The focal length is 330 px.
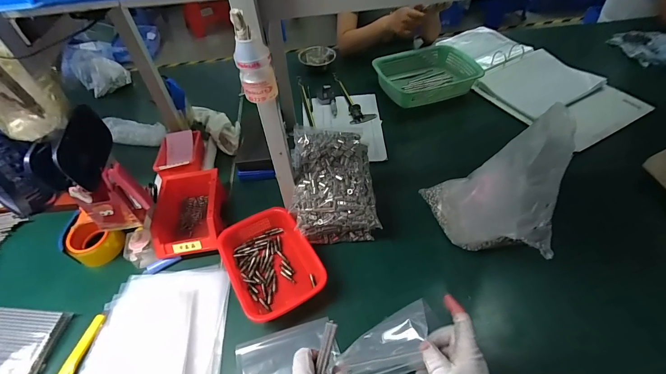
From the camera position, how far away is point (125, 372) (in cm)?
55.1

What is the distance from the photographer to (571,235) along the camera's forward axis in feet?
3.449

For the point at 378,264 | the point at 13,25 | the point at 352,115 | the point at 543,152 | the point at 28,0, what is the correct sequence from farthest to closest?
the point at 352,115 → the point at 378,264 → the point at 543,152 → the point at 13,25 → the point at 28,0

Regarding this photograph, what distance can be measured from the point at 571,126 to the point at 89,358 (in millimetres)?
883

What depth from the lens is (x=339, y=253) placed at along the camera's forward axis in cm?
69.4

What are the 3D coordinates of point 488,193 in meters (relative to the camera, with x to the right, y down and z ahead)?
(0.289, 0.013, 0.613)

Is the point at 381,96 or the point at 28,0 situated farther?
the point at 381,96

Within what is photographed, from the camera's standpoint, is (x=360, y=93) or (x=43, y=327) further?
(x=360, y=93)

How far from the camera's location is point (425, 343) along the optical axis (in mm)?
410

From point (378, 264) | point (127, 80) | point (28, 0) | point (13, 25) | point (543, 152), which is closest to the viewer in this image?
point (28, 0)

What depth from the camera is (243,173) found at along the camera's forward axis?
2.678 ft

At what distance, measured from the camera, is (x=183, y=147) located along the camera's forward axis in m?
0.842

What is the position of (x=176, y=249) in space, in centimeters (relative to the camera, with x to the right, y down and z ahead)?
(-31.5, 12.7, 66.3)

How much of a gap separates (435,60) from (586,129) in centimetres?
48.7

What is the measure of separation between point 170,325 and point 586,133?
3.593 ft

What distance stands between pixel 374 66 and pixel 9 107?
0.854 metres

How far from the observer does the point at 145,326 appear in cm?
59.4

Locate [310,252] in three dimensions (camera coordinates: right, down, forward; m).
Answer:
(-0.044, 0.127, 0.641)

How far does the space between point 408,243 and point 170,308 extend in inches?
19.47

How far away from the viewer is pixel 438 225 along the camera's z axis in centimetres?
72.8

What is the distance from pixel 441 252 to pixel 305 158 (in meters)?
0.363

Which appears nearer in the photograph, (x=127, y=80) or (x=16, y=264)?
(x=16, y=264)

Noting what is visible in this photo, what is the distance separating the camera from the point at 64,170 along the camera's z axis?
45.0 cm
